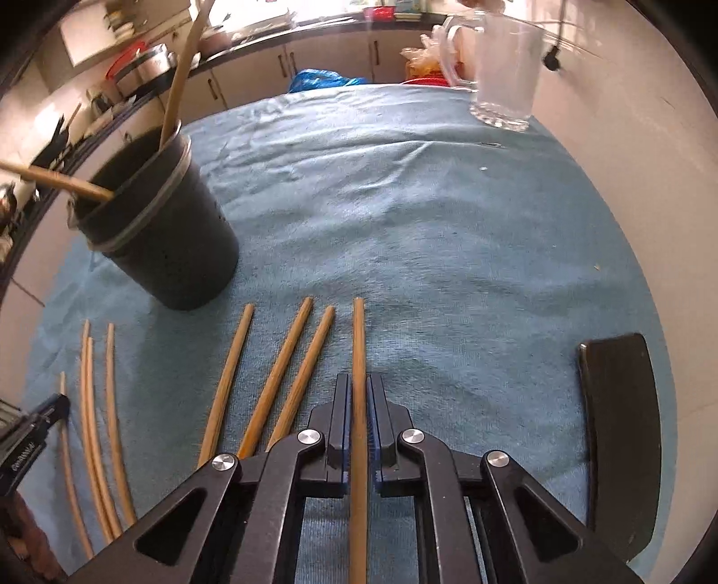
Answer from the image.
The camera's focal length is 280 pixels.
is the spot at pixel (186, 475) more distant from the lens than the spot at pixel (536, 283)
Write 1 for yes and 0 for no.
0
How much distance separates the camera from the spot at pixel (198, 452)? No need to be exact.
around 5 inches
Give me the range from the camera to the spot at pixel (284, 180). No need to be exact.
around 8 inches
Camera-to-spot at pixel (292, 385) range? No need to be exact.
around 5 inches
